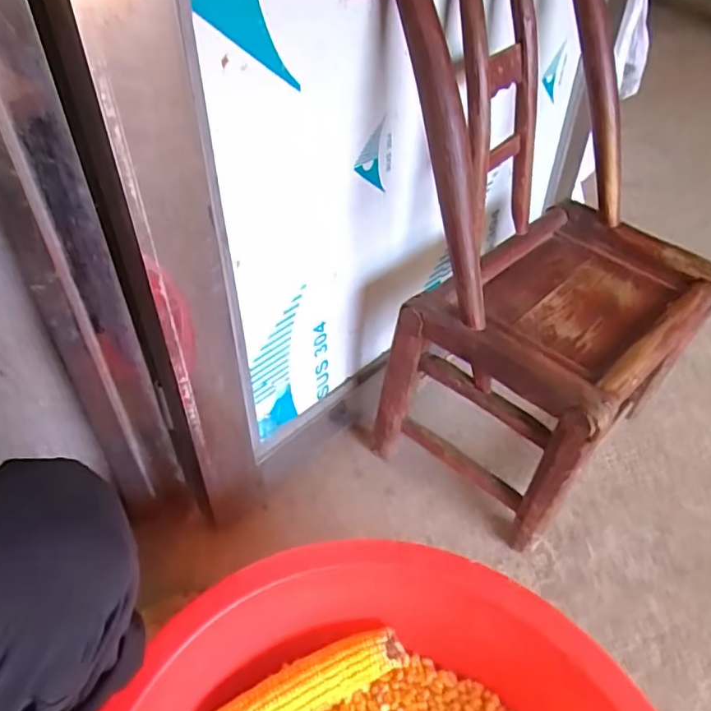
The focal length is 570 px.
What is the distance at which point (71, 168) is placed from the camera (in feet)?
1.50

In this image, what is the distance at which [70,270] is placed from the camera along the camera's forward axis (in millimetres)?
521

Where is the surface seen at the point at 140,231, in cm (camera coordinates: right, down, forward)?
(-17.7, -10.2, 45.5)

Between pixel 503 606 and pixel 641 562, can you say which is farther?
pixel 641 562

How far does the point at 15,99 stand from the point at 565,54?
74.8 cm

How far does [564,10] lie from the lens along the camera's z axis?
2.470ft

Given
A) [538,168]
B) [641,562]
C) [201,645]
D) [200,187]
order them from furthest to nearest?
[538,168]
[641,562]
[201,645]
[200,187]

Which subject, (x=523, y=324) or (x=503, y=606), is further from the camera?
(x=523, y=324)

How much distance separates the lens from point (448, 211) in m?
0.58

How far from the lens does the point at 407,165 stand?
69.8 cm

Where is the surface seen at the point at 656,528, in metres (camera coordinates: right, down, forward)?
(0.408, 0.233, 0.821)

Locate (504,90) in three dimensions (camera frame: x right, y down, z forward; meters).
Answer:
(0.171, -0.307, 0.660)

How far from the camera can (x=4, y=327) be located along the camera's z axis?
579 millimetres

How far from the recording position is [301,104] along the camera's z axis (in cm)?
51.9

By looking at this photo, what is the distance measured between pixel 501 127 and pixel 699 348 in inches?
24.21

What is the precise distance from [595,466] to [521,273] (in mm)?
337

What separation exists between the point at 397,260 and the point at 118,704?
0.58 meters

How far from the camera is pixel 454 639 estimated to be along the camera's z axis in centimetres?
64.0

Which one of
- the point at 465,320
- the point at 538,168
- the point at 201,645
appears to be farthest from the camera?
the point at 538,168

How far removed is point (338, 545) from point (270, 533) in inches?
8.67

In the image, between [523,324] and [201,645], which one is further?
[523,324]

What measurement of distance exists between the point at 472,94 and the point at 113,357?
0.48 meters

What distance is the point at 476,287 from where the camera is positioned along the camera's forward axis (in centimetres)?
61.4
